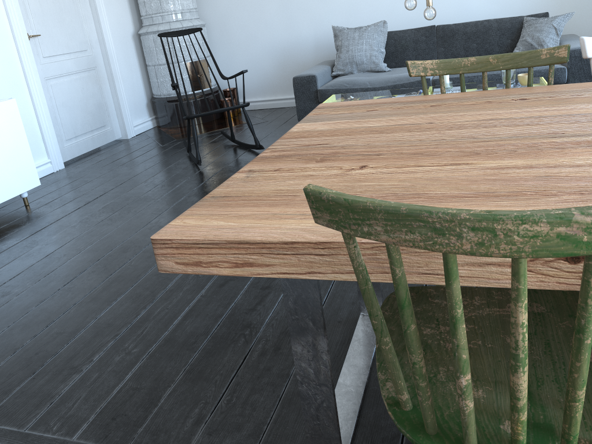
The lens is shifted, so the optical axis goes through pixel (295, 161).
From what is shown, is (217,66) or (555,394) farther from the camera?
(217,66)

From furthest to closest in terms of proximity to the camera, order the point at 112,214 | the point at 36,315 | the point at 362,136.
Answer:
the point at 112,214 → the point at 36,315 → the point at 362,136

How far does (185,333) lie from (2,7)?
3.38 metres

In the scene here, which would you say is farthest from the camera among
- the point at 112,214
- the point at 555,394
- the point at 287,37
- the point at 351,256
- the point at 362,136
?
the point at 287,37

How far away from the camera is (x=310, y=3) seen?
5.33m

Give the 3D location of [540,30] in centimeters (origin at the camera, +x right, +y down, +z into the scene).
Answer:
(199, -107, 414)

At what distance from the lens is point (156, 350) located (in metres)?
1.72

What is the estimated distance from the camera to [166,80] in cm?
537

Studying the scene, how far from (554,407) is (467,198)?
1.03ft

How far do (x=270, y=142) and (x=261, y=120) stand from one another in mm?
998

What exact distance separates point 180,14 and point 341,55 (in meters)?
1.80

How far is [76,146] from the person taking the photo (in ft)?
15.4

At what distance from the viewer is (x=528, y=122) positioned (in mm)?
1154

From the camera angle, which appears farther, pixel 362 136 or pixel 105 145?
pixel 105 145

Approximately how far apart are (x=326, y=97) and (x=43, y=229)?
94.7 inches

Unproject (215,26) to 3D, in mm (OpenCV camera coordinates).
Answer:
(-909, -1522, 5740)

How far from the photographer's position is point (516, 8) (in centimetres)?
475

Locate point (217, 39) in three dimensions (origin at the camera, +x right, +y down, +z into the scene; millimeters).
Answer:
(-890, -1383, 5783)

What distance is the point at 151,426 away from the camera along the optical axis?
139 centimetres

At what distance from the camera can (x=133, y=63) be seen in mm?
5432

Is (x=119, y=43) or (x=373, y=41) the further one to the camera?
(x=119, y=43)

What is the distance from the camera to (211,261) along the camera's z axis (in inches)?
30.5

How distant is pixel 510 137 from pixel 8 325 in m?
1.97
